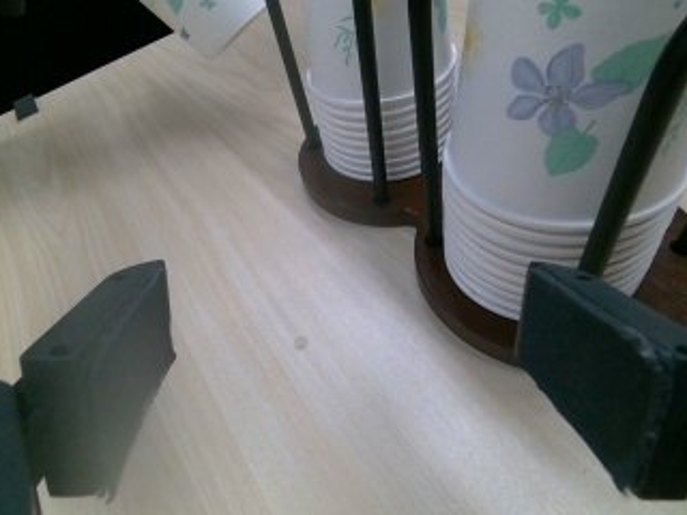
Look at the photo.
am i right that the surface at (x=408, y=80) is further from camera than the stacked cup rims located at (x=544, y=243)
Yep.
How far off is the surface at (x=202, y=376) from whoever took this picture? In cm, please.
It's 19.6 cm away.
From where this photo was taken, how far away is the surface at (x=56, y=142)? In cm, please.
Maybe 36.0 cm.
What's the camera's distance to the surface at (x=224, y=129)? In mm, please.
Approximately 324 mm.
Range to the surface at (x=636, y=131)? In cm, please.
The depth is 10.3 cm.
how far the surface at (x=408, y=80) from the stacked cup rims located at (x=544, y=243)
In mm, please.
97 mm
